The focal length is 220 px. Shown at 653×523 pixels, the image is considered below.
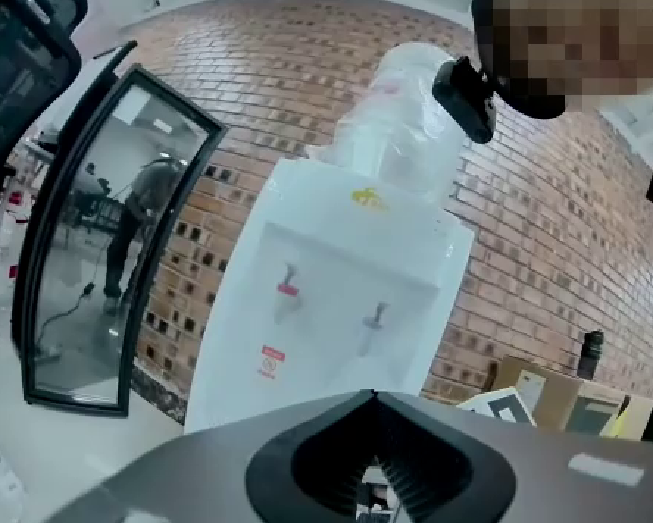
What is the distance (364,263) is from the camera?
0.861ft

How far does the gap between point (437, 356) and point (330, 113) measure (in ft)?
3.075

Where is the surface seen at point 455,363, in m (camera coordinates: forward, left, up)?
(0.581, -0.403, -0.324)

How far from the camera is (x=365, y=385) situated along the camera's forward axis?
25.2cm

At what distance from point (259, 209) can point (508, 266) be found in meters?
0.772

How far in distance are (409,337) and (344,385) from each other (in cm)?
10.6

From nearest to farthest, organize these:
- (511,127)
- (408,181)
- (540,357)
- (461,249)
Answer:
(461,249), (408,181), (540,357), (511,127)

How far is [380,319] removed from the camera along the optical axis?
25.5 centimetres

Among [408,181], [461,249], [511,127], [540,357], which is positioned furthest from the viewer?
[511,127]

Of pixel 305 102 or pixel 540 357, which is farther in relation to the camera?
pixel 305 102

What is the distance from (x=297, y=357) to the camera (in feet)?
0.891

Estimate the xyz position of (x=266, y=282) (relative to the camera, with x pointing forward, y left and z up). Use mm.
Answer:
(278, 74, -26)

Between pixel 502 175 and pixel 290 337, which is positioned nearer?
pixel 290 337

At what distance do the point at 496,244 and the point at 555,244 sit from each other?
298mm

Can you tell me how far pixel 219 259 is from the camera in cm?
73.8

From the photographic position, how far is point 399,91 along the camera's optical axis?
0.349 meters

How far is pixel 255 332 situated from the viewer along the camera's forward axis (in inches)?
10.96

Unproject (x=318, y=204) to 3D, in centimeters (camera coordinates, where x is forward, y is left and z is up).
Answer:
(28.1, 1.1, 7.1)

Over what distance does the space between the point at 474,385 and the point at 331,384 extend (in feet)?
2.012

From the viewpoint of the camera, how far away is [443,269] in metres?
0.249

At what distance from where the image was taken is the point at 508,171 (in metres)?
0.659

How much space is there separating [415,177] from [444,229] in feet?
0.465

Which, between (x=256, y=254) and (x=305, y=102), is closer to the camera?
(x=256, y=254)
